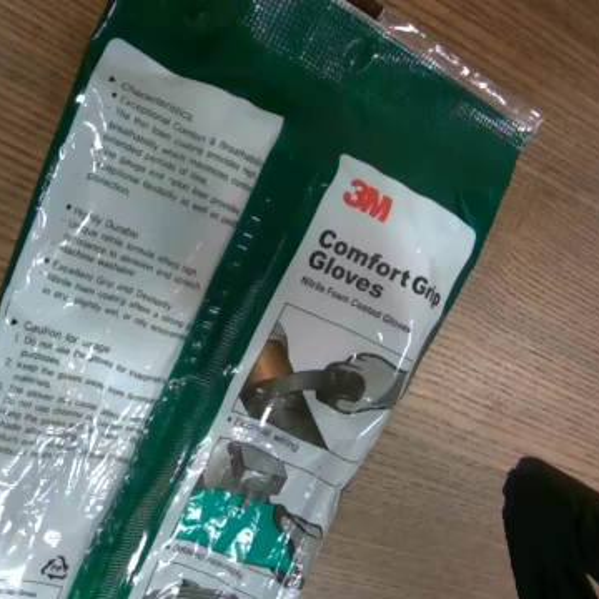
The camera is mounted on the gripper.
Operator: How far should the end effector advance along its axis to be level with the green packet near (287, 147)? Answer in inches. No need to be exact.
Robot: 3 inches
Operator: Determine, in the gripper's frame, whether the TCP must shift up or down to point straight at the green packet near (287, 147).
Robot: up
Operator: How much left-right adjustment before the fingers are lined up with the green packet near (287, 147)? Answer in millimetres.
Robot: right: 18 millimetres
